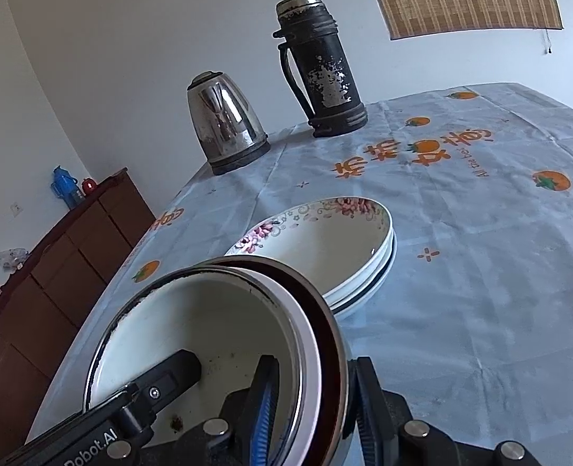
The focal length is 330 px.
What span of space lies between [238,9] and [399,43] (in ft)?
3.182

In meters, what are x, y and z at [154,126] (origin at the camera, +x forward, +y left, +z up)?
(2.183, 0.983, 0.812)

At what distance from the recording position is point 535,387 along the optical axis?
144 mm

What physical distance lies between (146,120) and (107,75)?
515 millimetres

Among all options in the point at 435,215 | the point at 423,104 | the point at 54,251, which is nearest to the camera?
the point at 435,215

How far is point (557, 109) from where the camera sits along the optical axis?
1.540ft

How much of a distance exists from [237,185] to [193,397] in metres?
0.539

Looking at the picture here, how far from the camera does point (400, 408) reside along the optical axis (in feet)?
0.263

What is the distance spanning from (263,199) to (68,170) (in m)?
2.641

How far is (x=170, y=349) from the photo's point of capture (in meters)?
0.151

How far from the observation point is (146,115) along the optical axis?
7.008 feet

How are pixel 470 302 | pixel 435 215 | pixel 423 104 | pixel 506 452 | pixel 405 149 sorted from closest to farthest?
pixel 506 452 → pixel 470 302 → pixel 435 215 → pixel 405 149 → pixel 423 104

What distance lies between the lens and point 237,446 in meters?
0.068

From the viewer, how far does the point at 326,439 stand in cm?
8.0

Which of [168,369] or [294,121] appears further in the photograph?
[294,121]

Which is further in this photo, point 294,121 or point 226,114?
point 294,121

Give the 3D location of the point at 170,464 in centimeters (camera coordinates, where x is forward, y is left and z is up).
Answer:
(5.8, 2.8, -5.2)

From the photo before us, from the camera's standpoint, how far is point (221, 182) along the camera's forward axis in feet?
2.352

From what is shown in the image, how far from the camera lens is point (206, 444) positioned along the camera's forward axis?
0.066 metres

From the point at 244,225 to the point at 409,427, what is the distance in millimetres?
430

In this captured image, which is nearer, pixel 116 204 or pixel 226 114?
pixel 226 114

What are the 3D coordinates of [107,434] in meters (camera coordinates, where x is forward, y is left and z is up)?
(0.089, 0.069, -0.071)

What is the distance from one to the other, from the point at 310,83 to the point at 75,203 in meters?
2.381
